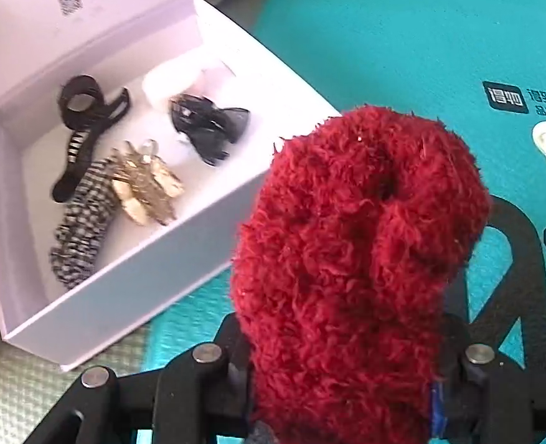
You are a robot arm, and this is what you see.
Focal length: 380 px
The camera is separated from the spot at pixel (121,286) by 21.1 cm.
The distance between the lens and the spot at pixel (279,315) is 8.3 cm.
The depth of the spot at pixel (182,100) is 32.6 cm.
Weighing the spot at pixel (103,296) against the spot at pixel (524,43) for camera distance, the nearer is the spot at pixel (103,296).
